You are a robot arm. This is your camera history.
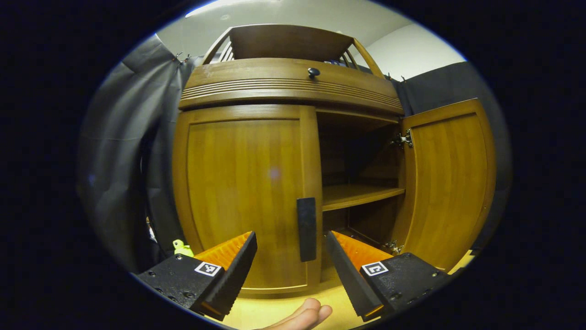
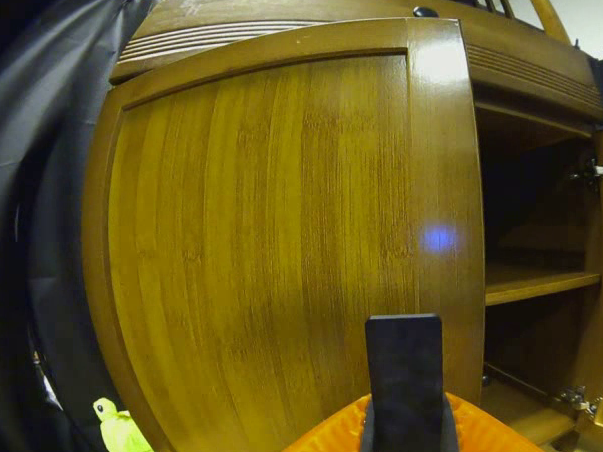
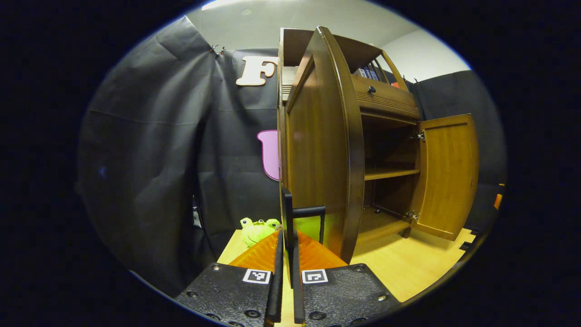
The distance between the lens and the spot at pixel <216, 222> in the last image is 0.613m.
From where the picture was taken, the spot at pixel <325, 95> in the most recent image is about 0.133m away.
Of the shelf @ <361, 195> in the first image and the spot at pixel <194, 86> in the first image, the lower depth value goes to the spot at pixel <194, 86> in the first image.
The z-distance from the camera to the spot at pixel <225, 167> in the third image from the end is 0.226m.
